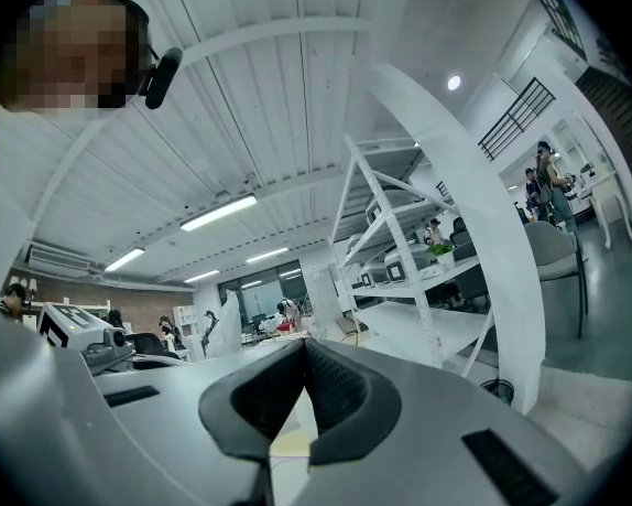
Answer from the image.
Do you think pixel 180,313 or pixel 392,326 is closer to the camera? pixel 392,326
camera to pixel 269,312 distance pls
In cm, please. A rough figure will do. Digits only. 429
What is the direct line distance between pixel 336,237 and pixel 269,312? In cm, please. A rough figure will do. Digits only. 306
